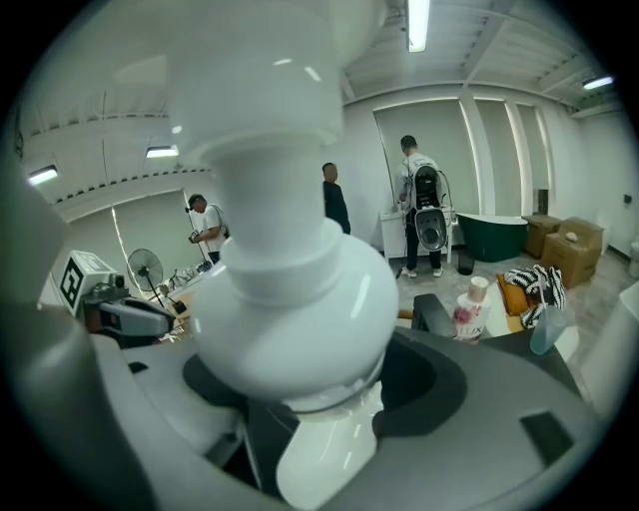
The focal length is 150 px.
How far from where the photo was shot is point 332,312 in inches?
2.44

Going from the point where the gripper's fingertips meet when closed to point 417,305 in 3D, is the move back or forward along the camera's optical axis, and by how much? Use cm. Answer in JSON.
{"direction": "forward", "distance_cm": 11.0}

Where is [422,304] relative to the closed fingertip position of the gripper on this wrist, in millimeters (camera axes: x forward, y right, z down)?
(105, 175, 30)

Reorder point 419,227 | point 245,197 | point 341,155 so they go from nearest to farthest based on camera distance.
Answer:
1. point 245,197
2. point 419,227
3. point 341,155

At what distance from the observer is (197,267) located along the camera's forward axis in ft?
10.112

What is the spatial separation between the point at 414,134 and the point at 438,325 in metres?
2.807

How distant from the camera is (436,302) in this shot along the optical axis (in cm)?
20.3

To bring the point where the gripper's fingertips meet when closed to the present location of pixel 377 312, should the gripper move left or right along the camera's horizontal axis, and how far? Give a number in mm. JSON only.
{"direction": "right", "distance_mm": 33}

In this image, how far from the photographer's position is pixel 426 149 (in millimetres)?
1741

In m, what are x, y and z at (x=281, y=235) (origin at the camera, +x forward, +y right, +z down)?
(0.060, -0.016, -0.008)

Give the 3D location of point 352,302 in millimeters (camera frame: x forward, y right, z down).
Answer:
(63, 15, 21)

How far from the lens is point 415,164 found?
1.236 meters

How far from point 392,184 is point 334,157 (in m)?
1.056

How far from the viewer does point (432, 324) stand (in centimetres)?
17.2

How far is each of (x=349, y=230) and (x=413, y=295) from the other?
1228 mm

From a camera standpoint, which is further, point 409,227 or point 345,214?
point 345,214

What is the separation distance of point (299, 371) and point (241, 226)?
0.224 ft

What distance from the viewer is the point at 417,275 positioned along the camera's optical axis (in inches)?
67.14

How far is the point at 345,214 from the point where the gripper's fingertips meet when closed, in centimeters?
207.4

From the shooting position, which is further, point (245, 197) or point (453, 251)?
point (453, 251)

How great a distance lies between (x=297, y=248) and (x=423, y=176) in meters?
1.723

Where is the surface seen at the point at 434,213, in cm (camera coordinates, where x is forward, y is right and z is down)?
(128.8, 116.8, -41.7)

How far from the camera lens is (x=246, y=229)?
6.1 cm

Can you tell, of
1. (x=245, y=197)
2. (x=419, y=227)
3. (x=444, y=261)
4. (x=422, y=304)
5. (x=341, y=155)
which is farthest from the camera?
(x=341, y=155)

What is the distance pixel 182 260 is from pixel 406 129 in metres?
5.055

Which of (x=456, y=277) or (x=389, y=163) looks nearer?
(x=456, y=277)

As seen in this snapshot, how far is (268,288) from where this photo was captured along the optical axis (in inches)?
2.41
